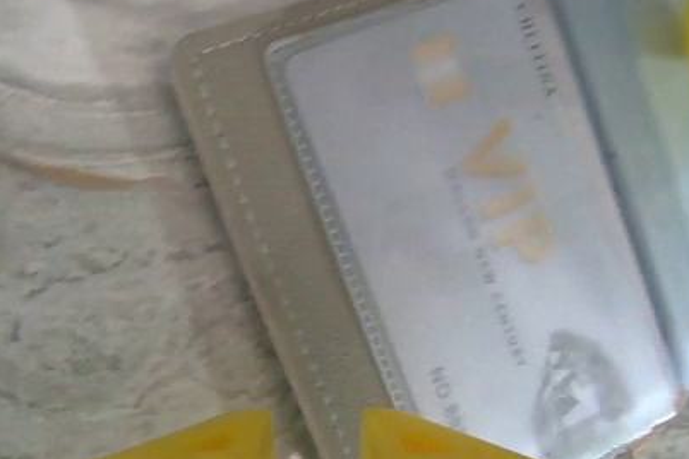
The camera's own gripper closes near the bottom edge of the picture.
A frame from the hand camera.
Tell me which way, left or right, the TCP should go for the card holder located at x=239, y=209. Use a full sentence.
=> To bring the tool in line with the card holder located at x=239, y=209, nudge it left.
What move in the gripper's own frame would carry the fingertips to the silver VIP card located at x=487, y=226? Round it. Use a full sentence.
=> The move that takes the tool tip to the silver VIP card located at x=487, y=226, in its own frame, is 3 cm to the right, 1 cm up and 4 cm forward.
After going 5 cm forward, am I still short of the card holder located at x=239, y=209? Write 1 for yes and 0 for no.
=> 0
